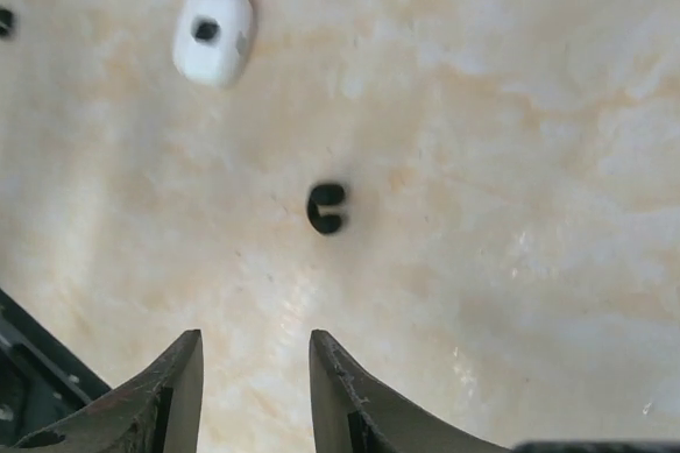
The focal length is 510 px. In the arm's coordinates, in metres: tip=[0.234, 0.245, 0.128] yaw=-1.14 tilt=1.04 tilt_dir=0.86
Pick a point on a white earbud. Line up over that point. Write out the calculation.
White earbud: pixel (213, 35)
Spot straight below the gripper: (397, 321)
Error right in the picture: about -0.092 m
Error up in the picture: about 0.154 m
Picture right, in the arm's axes = (cos(yaw), sin(yaw)) = (cos(-1.14), sin(-1.14)) = (0.418, -0.909)
Picture up, in the arm's axes = (-sin(yaw), cos(yaw)) = (0.909, 0.418)
Move = error right * picture right + error up * picture up = -0.092 * (0.418, -0.909) + 0.154 * (0.909, 0.418) = (0.102, 0.148) m
Goal = tip + move = (0.234, 0.245) + (0.102, 0.148) = (0.336, 0.393) m
Length of the move = sqrt(0.102^2 + 0.148^2) = 0.180 m
Lined up already (within 0.02 m)? 0.180 >= 0.02, so no
